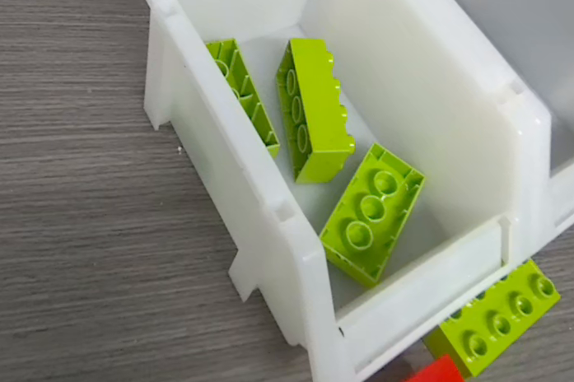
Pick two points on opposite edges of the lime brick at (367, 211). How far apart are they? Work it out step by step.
Actual size ≈ 3.2 cm
Opposite edges: (341, 197), (401, 231)
Apparent size = √((401 − 341)² + (231 − 197)²) = 69 px
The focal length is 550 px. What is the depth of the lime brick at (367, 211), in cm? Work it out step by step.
Distance from the camera = focal length × actual size / apparent size = 550 × 3.2 / 69 = 25.5 cm
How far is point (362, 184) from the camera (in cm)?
28.0
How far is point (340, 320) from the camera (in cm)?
20.6
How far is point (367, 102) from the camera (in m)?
0.303
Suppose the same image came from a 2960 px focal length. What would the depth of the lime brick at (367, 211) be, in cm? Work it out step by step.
Distance from the camera = focal length × actual size / apparent size = 2960 × 3.2 / 69 = 137.3 cm
